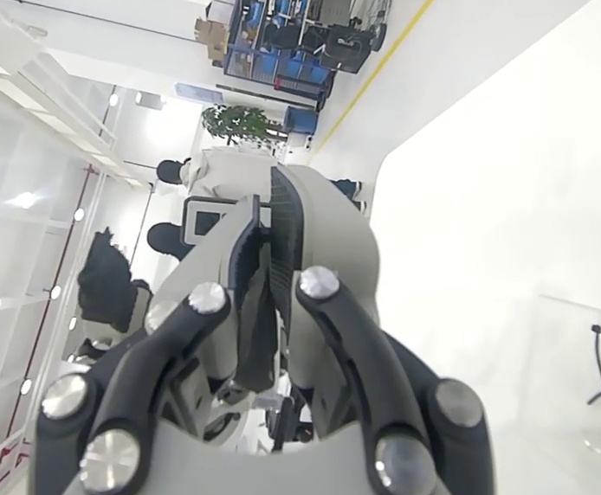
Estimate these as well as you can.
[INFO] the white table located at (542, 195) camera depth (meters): 0.35
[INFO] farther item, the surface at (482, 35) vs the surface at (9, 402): surface at (9, 402)
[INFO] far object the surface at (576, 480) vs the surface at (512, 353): surface at (512, 353)
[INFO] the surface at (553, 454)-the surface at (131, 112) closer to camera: surface at (553, 454)
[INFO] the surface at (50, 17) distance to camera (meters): 5.07
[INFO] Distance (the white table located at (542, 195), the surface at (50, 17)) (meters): 7.11
